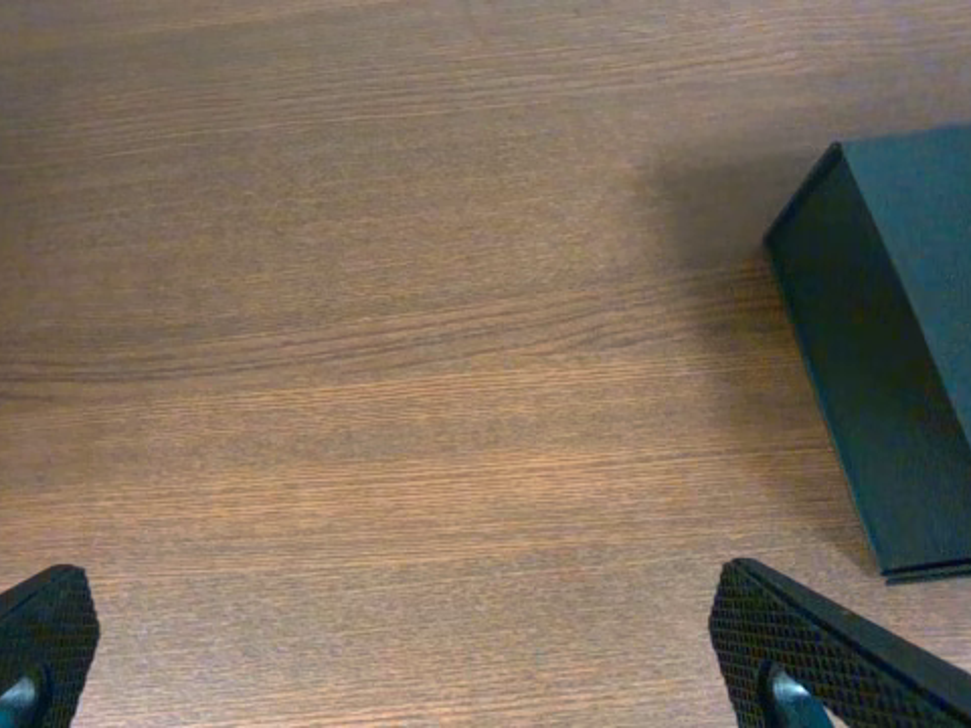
| camera-to-box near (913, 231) distance | 26.8cm |
| the box left-right offset from the fingertips | right 20.8cm |
